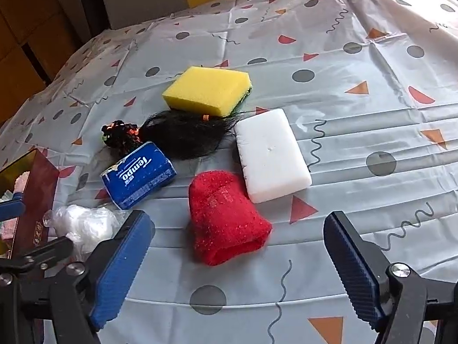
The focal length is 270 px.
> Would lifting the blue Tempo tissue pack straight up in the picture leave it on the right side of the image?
no
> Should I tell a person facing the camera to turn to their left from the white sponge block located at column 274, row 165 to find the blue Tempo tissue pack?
no
